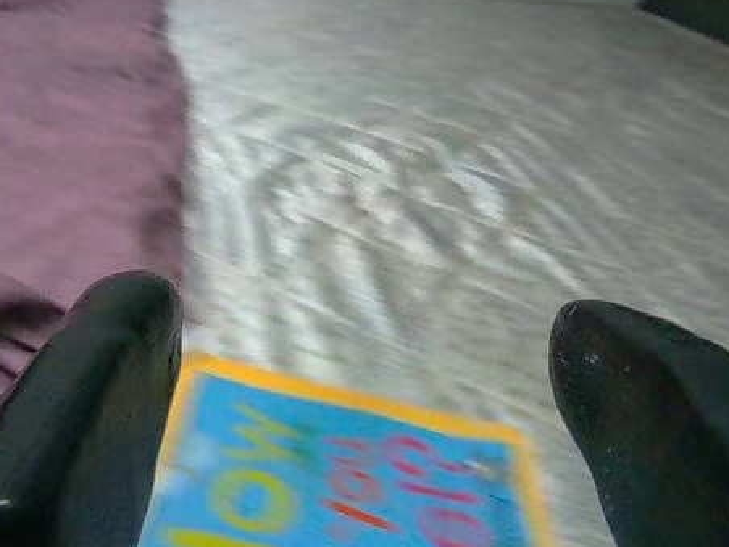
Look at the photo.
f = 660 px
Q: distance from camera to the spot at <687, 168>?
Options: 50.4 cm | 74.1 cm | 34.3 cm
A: 74.1 cm
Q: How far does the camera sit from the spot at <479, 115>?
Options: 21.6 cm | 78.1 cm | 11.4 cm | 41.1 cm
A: 78.1 cm
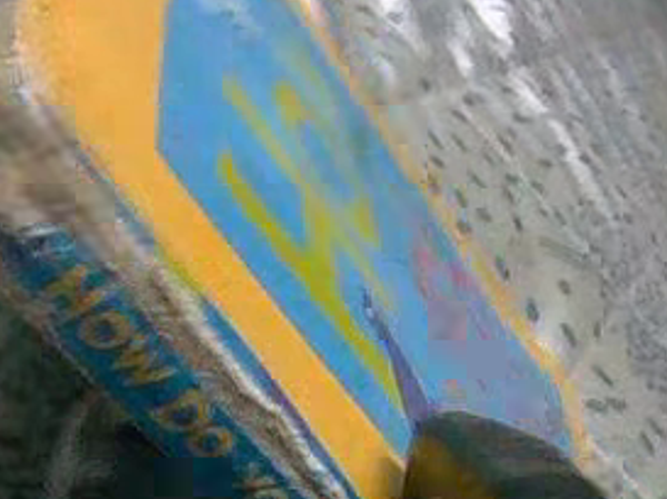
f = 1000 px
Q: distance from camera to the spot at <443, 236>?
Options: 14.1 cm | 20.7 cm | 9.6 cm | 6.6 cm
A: 20.7 cm
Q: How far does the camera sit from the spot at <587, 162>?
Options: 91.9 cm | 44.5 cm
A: 44.5 cm
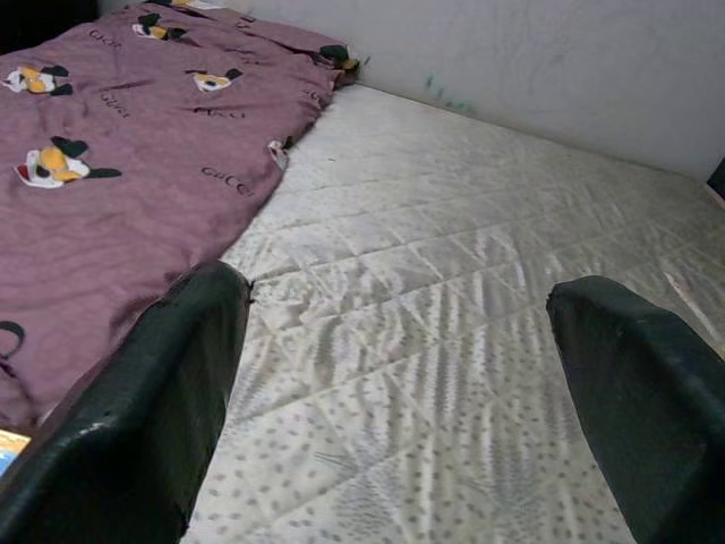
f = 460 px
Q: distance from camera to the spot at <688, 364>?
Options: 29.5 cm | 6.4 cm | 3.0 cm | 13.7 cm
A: 6.4 cm
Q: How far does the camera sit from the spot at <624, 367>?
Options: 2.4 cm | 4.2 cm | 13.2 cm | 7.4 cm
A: 7.4 cm
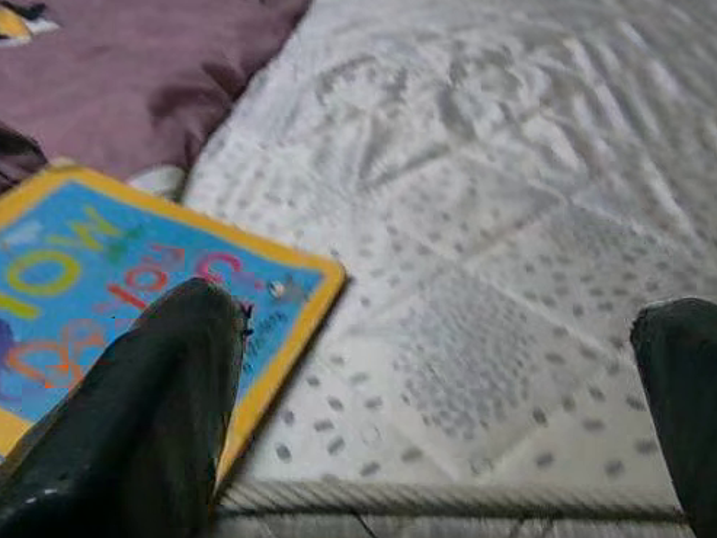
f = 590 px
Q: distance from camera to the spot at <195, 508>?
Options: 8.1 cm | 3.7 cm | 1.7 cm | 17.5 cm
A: 8.1 cm
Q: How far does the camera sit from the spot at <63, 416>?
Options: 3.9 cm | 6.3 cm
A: 6.3 cm
